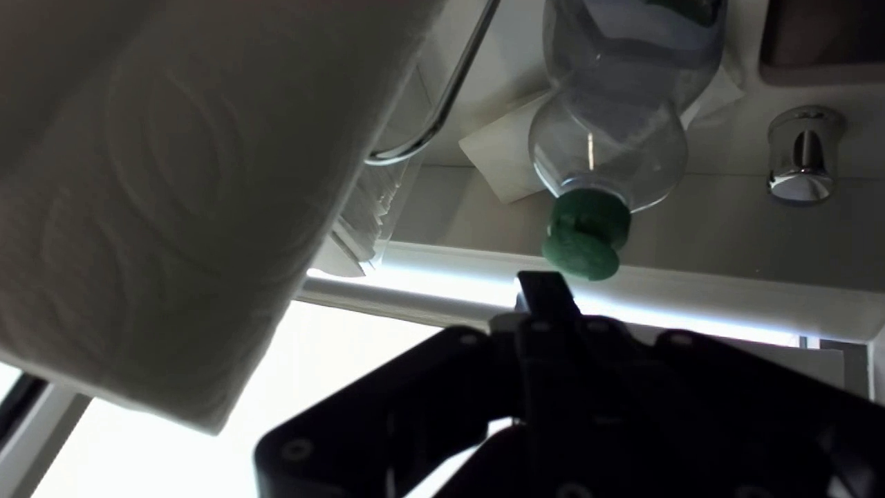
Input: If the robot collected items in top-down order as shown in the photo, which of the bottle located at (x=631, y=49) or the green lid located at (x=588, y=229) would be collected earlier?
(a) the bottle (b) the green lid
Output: a
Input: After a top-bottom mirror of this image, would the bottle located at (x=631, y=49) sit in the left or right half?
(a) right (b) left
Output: a
